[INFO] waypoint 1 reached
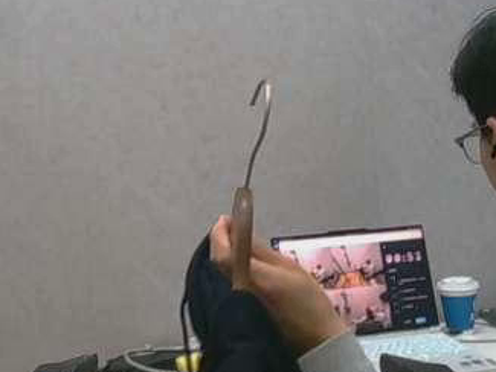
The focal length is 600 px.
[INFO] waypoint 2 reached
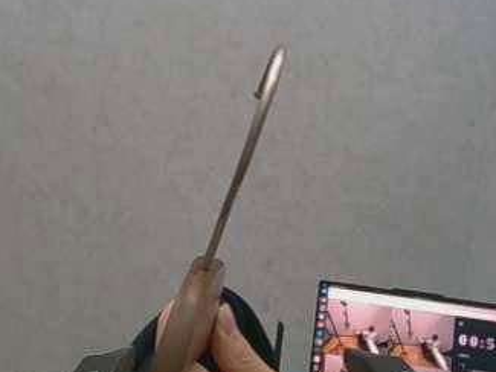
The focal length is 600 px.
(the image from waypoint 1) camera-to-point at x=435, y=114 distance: 1.50 meters
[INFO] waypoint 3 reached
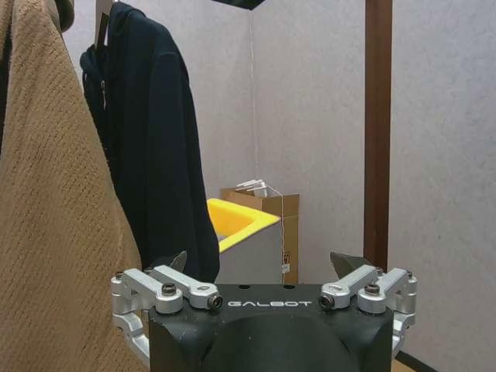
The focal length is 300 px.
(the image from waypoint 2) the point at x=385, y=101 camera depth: 1.21 meters
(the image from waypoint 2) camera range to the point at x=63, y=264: 1.24 meters
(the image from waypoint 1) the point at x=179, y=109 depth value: 1.45 meters
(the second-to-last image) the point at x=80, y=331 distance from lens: 1.24 meters
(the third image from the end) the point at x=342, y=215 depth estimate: 1.48 meters
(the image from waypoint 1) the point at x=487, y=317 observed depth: 1.43 meters
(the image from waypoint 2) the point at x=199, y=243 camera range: 1.22 meters
